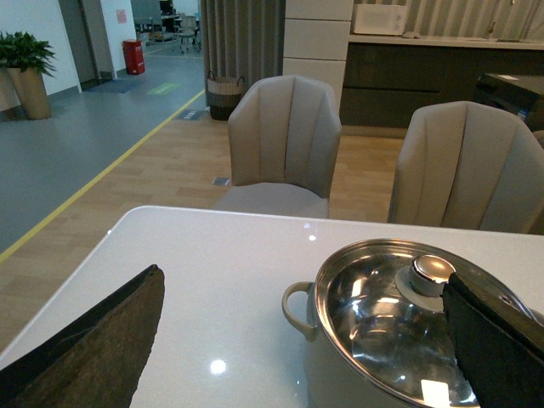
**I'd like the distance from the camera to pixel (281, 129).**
About 1.499 meters.

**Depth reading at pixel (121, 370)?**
About 0.078 meters.

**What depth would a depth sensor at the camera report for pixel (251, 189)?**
About 1.558 meters.

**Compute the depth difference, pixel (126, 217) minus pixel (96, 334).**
About 0.716 meters.

